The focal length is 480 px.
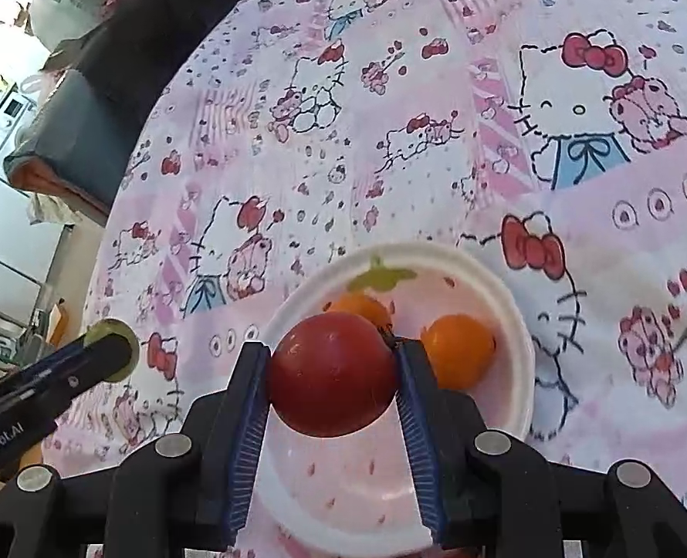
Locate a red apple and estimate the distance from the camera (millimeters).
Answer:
(331, 372), 117 millimeters

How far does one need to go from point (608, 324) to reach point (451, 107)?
0.692 feet

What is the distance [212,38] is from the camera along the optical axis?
607 mm

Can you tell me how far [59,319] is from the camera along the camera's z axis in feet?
6.43

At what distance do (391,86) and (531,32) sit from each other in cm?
13.8

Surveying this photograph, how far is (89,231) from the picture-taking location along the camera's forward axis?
7.526 ft

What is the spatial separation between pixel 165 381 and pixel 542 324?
12.24 inches

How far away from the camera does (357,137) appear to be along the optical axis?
404 millimetres

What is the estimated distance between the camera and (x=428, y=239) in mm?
309

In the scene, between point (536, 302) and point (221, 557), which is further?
point (221, 557)

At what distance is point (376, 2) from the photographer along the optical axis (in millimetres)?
478

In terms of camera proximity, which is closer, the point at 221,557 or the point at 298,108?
the point at 221,557

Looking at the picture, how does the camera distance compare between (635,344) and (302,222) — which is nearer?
(635,344)

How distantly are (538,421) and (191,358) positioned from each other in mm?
286

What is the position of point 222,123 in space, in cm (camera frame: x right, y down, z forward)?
(-14.2, -18.1, 52.6)

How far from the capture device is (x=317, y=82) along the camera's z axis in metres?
0.48

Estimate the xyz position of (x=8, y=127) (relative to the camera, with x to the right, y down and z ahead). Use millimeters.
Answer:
(-2035, -867, 2249)

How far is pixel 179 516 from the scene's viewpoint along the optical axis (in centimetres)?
6.6
